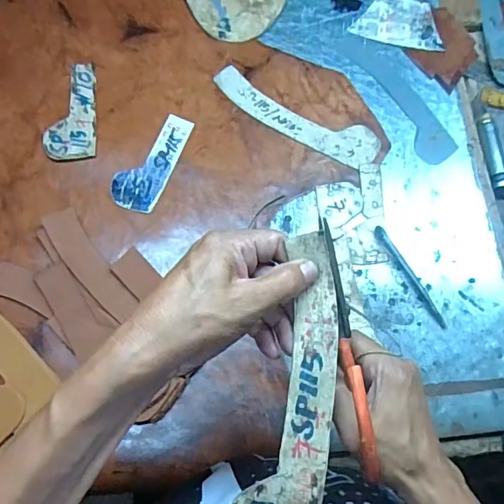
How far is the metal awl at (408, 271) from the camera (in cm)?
52.9
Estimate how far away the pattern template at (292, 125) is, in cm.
57.0
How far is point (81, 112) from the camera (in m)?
0.536
